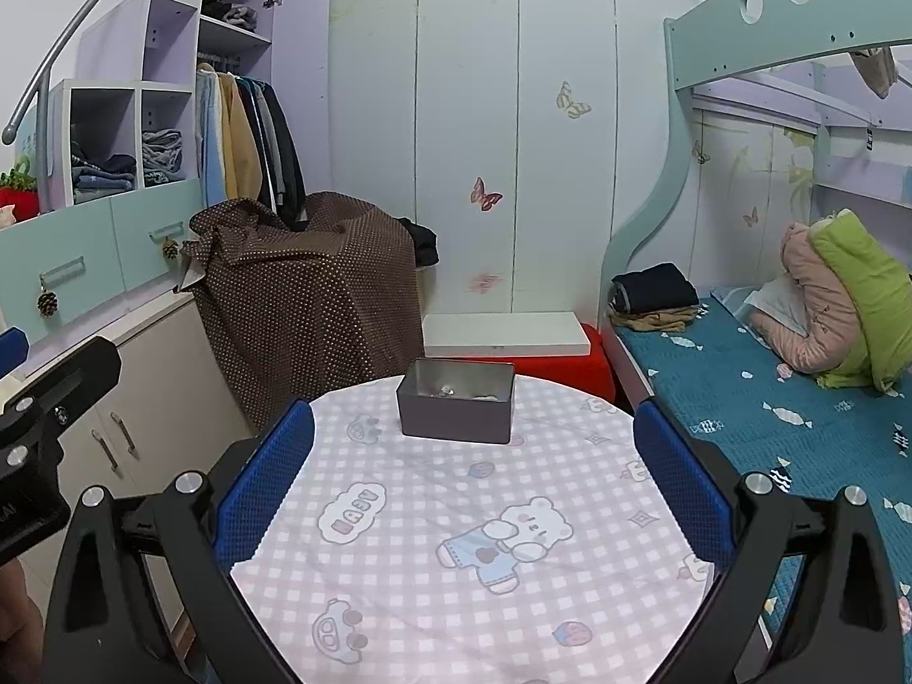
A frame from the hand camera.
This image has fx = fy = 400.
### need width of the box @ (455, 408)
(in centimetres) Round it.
14 cm.

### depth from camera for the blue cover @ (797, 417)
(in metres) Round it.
0.79 m.

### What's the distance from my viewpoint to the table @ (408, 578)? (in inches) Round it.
11 in.

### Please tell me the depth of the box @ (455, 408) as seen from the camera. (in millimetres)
467 mm.

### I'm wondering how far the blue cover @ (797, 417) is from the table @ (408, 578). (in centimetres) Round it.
109 cm.

